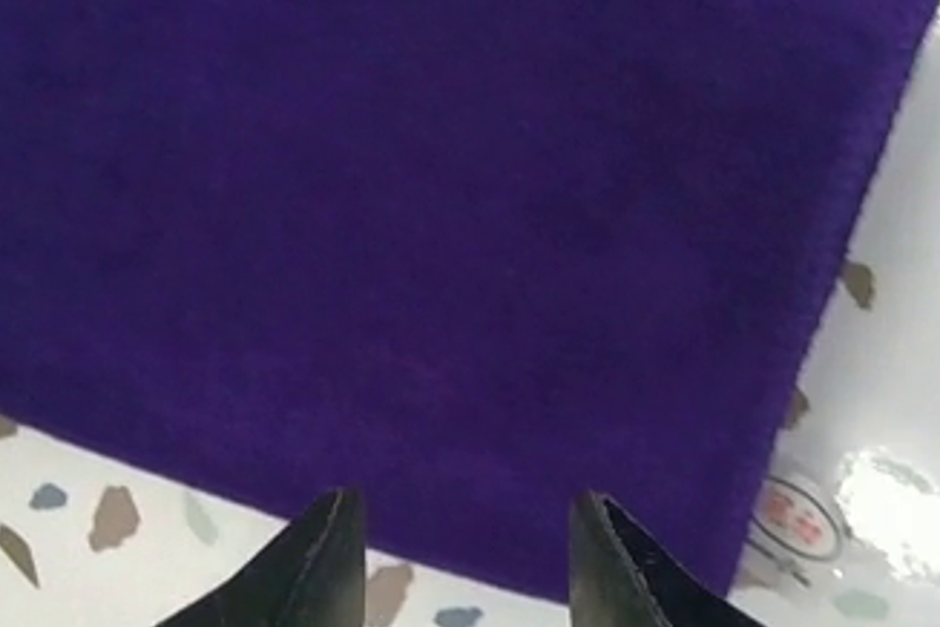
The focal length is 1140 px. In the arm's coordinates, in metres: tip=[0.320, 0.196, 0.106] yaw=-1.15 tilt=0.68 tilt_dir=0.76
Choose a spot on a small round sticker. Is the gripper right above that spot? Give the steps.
Small round sticker: at (789, 516)
Spot straight below the gripper: (573, 379)
Error right in the image ≈ 0.044 m
Error up in the image ≈ -0.032 m
Image right, in the arm's axes = (cos(yaw), sin(yaw)) = (cos(-1.15), sin(-1.15)) = (0.408, -0.913)
Image up, in the arm's axes = (-sin(yaw), cos(yaw)) = (0.913, 0.408)
Move = error right × image right + error up × image up = 0.044 × (0.408, -0.913) + (-0.032) × (0.913, 0.408) = (-0.011, -0.053) m
Goal = tip + move = (0.320, 0.196) + (-0.011, -0.053) = (0.309, 0.143) m
Length of the move = √((-0.011)² + (-0.053)²) = 0.054 m
Lined up (within 0.02 m)? 0.054 ≥ 0.02, so no
